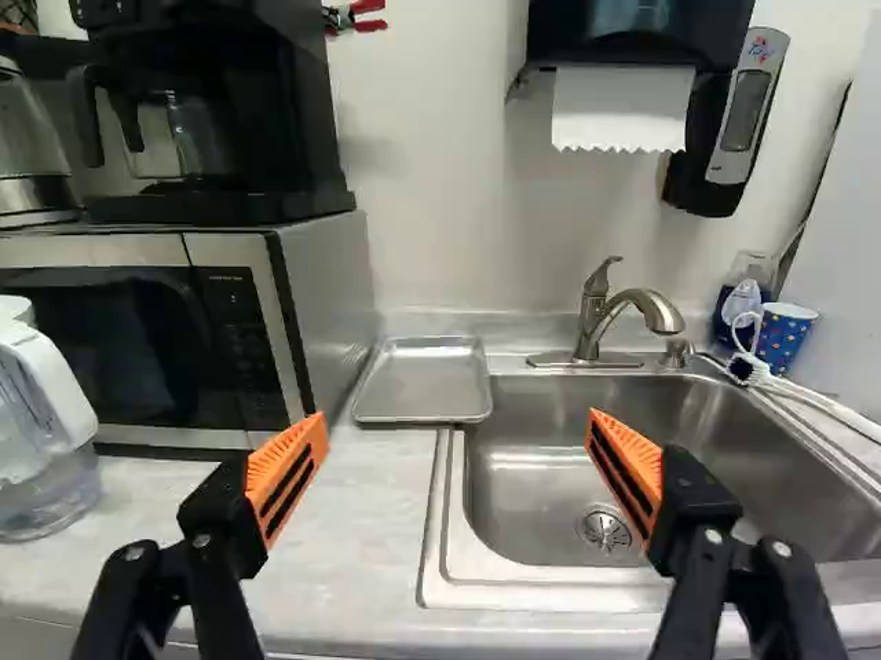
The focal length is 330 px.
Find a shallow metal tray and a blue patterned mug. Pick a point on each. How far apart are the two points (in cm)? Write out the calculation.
Shallow metal tray: at (423, 378), depth ≈ 67.3 cm
Blue patterned mug: at (785, 323), depth ≈ 61.8 cm
Difference across the image ≈ 70.7 cm
Depth difference = 67.3 - 61.8 = 5.5 cm
Straight-line distance = √(difference across the image² + depth difference²) = √(70.7² + 5.5²) = 70.9 cm
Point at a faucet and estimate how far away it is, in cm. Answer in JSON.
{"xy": [665, 322], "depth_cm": 48.4}
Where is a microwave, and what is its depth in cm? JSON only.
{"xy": [203, 337], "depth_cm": 38.6}
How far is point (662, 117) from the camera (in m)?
0.490
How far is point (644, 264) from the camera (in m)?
0.758
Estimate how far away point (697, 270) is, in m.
0.758
